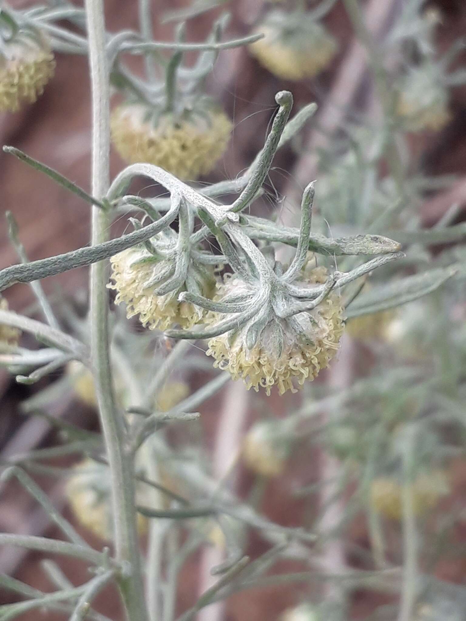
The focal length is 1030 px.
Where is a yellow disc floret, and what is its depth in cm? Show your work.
Pixel: (279, 342)
Endpoints: (214, 363), (343, 323)
Size in the image = sqrt((343 - 214)**2 + (363 - 323)**2) = 135 px
Physical size ~ 1.1 cm
Depth = focal length * physical size / size in the image = 1030 * 1.1 / 135 = 8.4 cm
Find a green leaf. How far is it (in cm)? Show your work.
Pixel: (399, 292)
Endpoints: (346, 313), (457, 269)
Size in the image = sqrt((457 - 346)**2 + (313 - 269)**2) = 119 px
Physical size ~ 1.2 cm
Depth = focal length * physical size / size in the image = 1030 * 1.2 / 119 = 10.4 cm
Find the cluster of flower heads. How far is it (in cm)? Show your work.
Pixel: (237, 345)
Endpoints: (112, 278), (333, 354)
Size in the image = sqrt((333 - 112)**2 + (354 - 278)**2) = 234 px
Physical size ~ 1.8 cm
Depth = focal length * physical size / size in the image = 1030 * 1.8 / 234 = 7.9 cm
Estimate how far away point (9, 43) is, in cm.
9.8
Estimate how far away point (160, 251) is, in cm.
8.3
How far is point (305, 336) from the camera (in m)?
0.080
